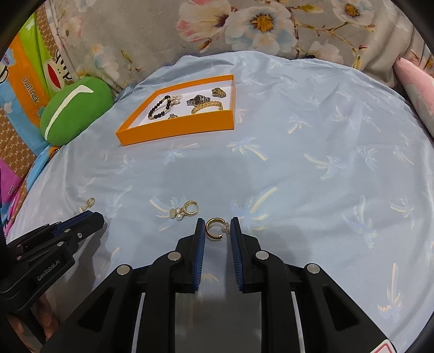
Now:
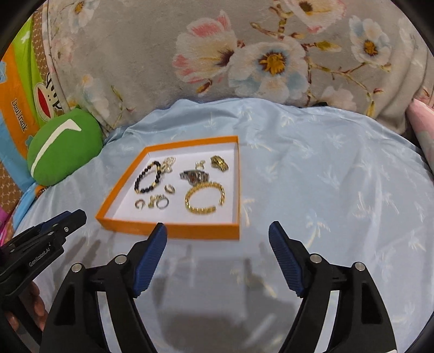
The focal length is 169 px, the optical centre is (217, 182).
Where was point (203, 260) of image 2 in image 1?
[205, 142]
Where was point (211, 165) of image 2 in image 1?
[212, 95]
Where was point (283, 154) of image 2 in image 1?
[271, 85]
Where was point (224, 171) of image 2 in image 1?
[222, 97]
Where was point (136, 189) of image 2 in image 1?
[150, 116]
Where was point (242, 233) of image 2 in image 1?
[236, 126]
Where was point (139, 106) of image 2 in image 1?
[147, 65]
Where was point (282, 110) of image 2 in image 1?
[272, 58]
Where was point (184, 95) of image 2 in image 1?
[187, 52]
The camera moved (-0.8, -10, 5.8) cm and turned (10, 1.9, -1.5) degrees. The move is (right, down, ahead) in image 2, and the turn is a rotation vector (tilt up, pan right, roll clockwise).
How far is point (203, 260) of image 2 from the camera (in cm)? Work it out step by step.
Same point in image 1: (205, 142)
Lens distortion: too large to triangulate
Estimated depth: about 17.0 cm
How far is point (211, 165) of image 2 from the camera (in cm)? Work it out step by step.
Same point in image 1: (212, 95)
Lens distortion: too large to triangulate
Estimated depth: about 30.5 cm
